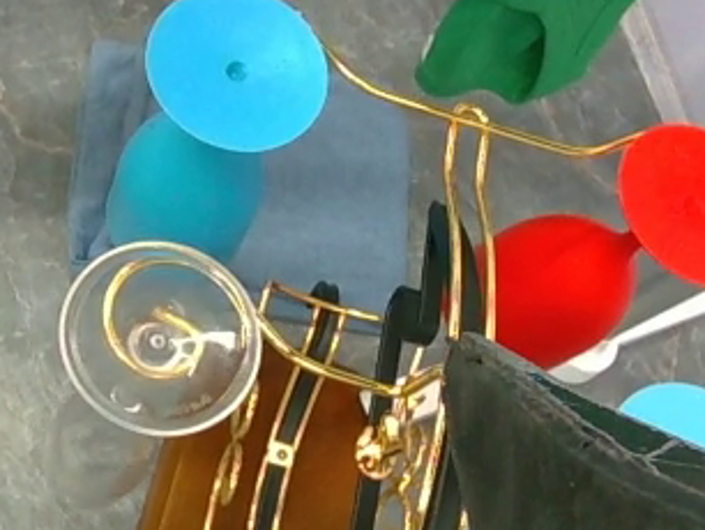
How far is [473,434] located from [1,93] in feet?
1.879

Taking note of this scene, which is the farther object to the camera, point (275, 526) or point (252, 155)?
point (275, 526)

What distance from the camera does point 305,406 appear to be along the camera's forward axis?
0.546m

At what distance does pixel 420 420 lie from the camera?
0.374 metres

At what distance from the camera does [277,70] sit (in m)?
0.366

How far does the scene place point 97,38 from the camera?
671 mm

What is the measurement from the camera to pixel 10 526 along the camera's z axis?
504 mm

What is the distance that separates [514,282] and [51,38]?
1.308 feet

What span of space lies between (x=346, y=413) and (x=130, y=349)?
12.36 inches

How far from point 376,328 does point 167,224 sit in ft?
0.803

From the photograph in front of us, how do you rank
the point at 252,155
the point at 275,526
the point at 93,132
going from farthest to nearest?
the point at 93,132 → the point at 275,526 → the point at 252,155

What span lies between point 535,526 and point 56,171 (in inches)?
21.82

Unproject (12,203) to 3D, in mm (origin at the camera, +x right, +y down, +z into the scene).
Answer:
(-232, -42, 587)

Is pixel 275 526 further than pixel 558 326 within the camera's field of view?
Yes

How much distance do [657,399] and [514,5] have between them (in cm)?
31.3

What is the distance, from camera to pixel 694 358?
29.46 inches

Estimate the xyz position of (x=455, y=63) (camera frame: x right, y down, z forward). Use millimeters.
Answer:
(69, -140, 645)

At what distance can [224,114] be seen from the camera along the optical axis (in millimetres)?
352

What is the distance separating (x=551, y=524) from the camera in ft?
0.359

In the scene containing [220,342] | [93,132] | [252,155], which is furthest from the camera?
[93,132]

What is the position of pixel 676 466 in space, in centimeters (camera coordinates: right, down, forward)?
(3.2, 2.0, 9.7)

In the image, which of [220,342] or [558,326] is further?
[558,326]

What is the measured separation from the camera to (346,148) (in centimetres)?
68.9
